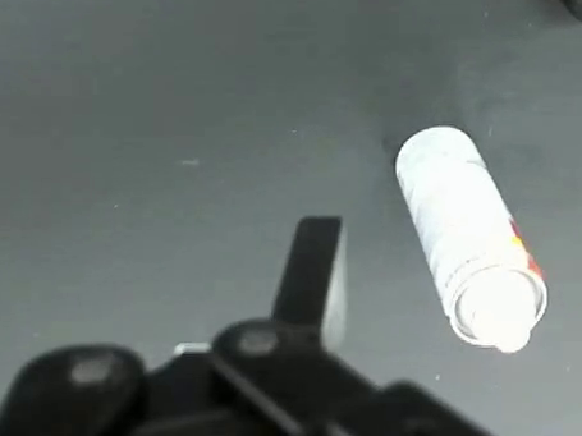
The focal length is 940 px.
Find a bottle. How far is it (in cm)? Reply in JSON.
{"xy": [485, 270], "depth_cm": 46.6}
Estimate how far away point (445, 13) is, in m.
0.54
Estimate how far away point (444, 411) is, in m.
0.09
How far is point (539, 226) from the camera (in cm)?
64.3
